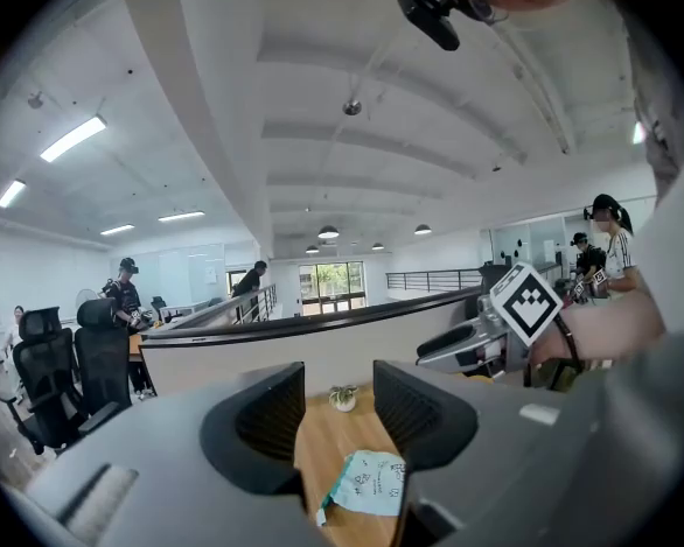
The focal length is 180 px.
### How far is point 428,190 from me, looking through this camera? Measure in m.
Approximately 5.46m

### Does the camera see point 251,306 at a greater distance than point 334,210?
No

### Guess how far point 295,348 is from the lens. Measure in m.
Approximately 0.56m

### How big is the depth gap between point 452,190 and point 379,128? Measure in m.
Approximately 2.61m

